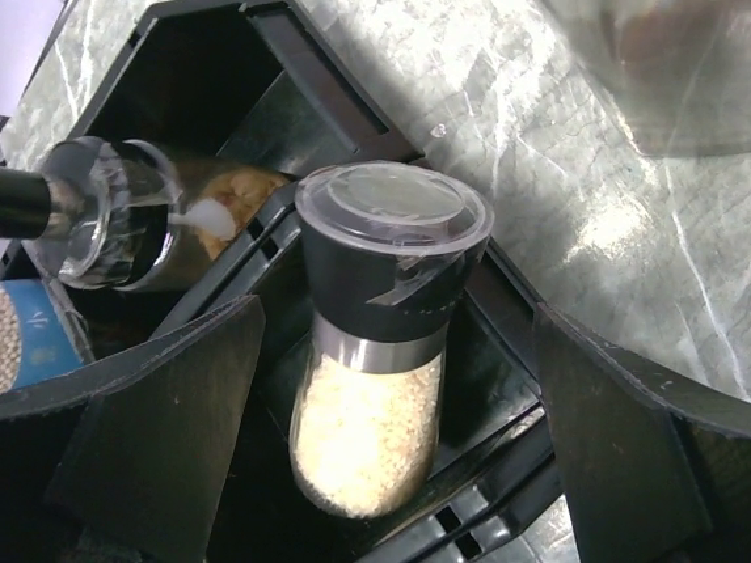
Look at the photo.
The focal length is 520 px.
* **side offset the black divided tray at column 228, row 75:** 9.4 cm to the left
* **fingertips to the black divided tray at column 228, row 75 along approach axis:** 15.7 cm
